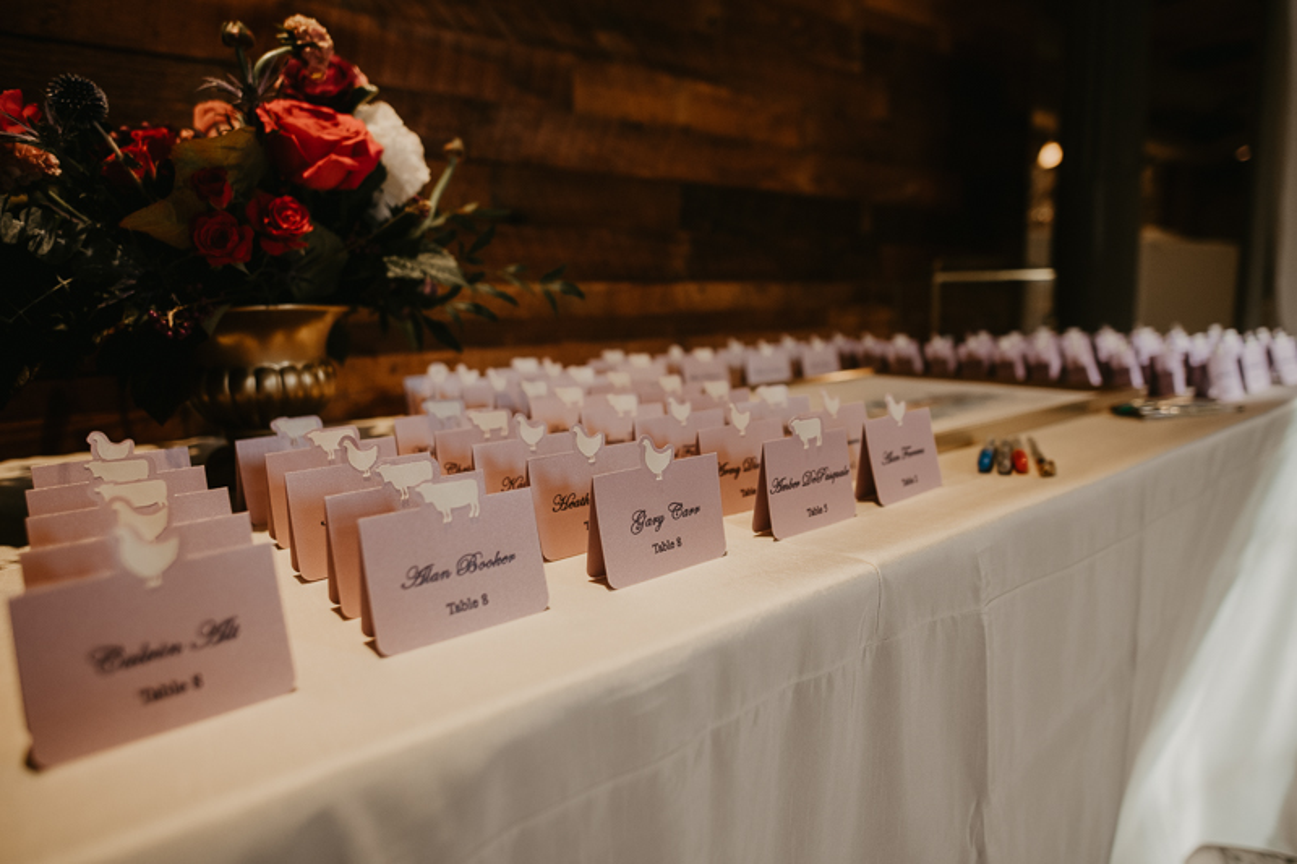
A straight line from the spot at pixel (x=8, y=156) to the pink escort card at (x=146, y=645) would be three hundred fifty-nine millimetres long.
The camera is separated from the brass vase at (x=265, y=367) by five hundred eighty-seven millimetres.
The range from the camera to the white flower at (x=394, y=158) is five hundred eighty-four millimetres.
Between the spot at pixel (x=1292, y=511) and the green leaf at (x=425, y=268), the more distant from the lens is the spot at pixel (x=1292, y=511).
